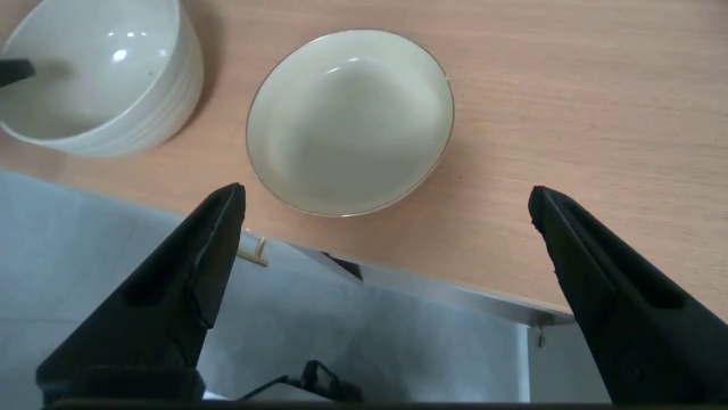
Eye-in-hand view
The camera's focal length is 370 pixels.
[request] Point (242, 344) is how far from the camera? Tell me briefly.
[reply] Looks like 101.1 centimeters.
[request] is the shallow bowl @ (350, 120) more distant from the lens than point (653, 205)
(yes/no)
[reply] yes
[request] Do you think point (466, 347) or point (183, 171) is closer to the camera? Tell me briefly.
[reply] Going with point (183, 171).
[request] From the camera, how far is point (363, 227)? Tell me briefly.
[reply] About 22.3 centimeters.
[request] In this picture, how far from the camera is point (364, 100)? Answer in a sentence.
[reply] It's roughly 25.7 centimeters from the lens.
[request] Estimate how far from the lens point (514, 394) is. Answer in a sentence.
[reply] That's 85.2 centimeters.
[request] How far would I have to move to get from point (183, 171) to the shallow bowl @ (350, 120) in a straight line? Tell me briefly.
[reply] roughly 12.4 centimeters
